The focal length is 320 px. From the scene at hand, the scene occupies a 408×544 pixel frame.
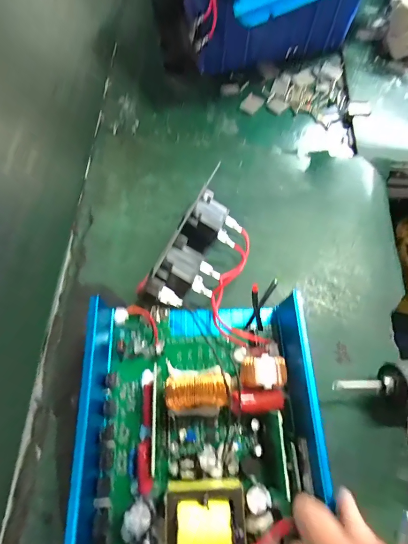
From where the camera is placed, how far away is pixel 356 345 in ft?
0.93

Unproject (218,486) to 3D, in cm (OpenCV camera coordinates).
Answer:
(0.9, 12.5, 18.8)

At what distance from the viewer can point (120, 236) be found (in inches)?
11.72

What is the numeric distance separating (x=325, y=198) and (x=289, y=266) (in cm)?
7.9

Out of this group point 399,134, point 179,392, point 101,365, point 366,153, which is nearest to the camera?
point 179,392

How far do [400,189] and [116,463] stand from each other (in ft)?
1.29

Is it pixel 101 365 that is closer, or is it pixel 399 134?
pixel 101 365

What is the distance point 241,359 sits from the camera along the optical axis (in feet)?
0.77

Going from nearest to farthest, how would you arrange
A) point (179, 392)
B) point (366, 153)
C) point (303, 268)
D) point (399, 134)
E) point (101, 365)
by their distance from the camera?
point (179, 392)
point (101, 365)
point (303, 268)
point (366, 153)
point (399, 134)

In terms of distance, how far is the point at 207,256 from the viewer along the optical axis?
0.29 metres

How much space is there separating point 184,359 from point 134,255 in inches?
4.24

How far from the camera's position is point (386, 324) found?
0.915ft

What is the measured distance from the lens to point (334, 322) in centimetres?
29.1

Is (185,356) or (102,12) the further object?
(102,12)

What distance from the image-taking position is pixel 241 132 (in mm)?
349

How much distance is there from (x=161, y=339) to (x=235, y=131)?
0.24 meters

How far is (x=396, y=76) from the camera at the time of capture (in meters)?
0.37

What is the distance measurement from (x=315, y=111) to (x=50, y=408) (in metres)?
0.39

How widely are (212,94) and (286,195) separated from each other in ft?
0.50

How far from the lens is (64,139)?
20.90 inches

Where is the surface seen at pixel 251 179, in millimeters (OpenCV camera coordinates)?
(48, -93, 323)

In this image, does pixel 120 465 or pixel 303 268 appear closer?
pixel 120 465

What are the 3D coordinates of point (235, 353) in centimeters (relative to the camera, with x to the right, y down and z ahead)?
(2.3, 6.1, 23.9)
